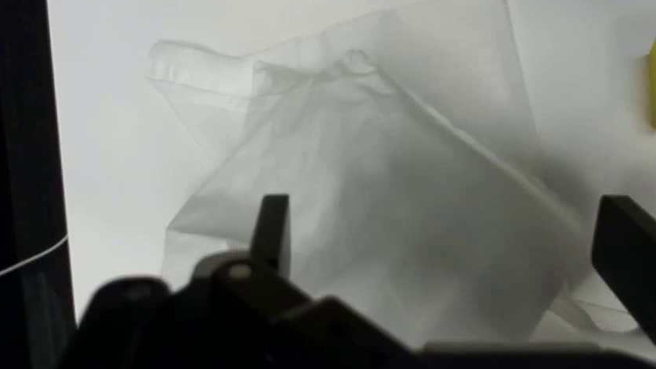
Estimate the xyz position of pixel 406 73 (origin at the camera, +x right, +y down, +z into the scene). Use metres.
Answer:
(0.034, -0.048, 0.247)

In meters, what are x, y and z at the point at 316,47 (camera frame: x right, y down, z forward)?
(-0.005, -0.063, 0.264)

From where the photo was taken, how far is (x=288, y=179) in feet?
0.74

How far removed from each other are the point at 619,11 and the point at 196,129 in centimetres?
19.4

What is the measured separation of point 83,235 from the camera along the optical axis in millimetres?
319

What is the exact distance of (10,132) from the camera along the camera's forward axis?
132.3cm

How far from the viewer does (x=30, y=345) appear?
1.29 metres

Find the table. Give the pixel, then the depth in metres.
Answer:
(114,126), 0.311 metres

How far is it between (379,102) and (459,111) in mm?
46

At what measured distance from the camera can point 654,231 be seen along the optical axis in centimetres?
13.5

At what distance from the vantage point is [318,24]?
26.4 cm

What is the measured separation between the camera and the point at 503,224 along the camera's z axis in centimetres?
19.0

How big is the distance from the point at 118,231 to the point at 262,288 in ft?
0.73

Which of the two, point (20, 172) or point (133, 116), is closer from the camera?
point (133, 116)

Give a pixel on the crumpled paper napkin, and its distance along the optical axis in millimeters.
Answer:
[365, 174], 206 millimeters

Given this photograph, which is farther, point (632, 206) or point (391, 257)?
point (391, 257)

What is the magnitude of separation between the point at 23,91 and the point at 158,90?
118.8 centimetres

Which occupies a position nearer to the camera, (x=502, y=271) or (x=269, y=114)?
(x=502, y=271)

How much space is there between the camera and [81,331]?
0.325 ft
